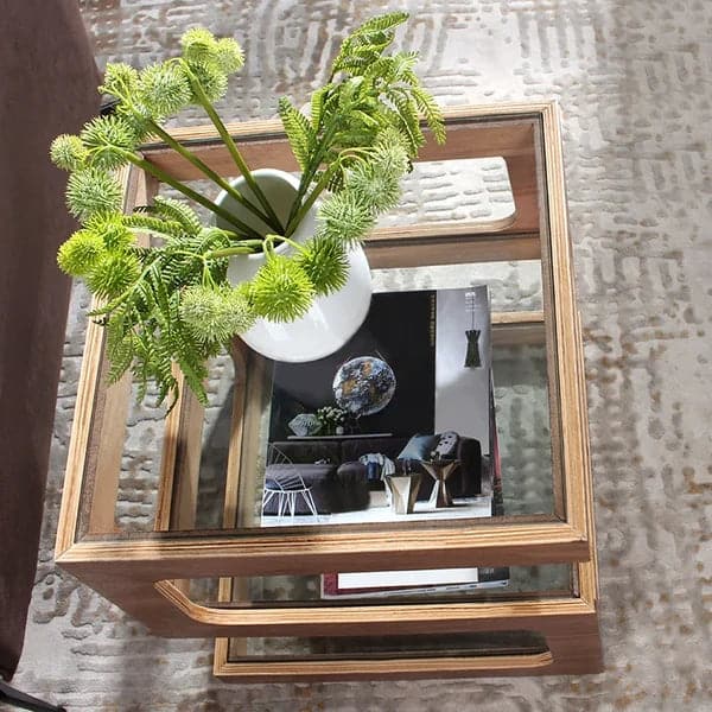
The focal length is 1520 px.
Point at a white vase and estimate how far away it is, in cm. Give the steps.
Pixel: (323, 309)
Edges: (254, 171), (328, 354)
Apparent span = √((328 − 254)² + (354 − 171)²) = 197 px
Real span ≈ 18.2 cm
Distance from the camera = focal length × real span ÷ apparent span = 1520 × 18.2 ÷ 197 = 140.4 cm
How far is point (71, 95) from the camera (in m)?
1.828
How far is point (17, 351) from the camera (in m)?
1.663
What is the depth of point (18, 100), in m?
1.678
